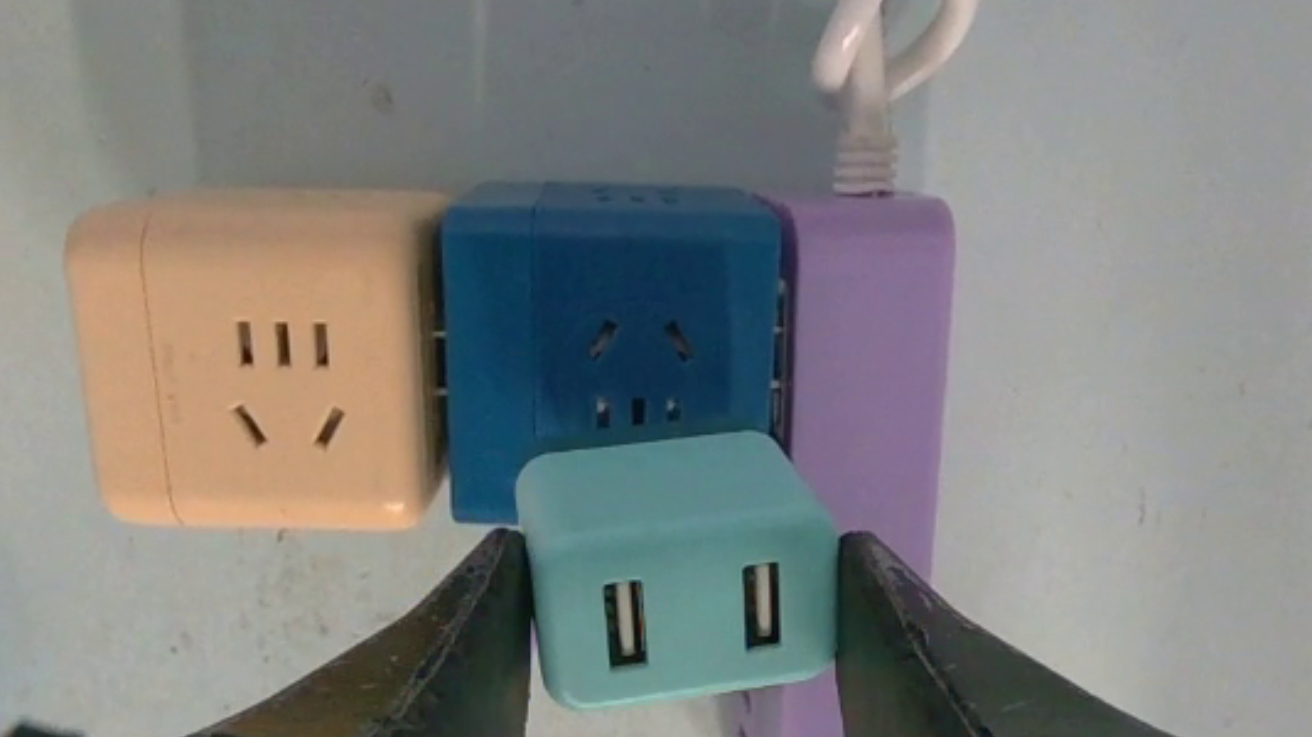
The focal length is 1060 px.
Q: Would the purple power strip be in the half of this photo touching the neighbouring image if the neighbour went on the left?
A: no
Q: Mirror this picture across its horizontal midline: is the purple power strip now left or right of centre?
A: right
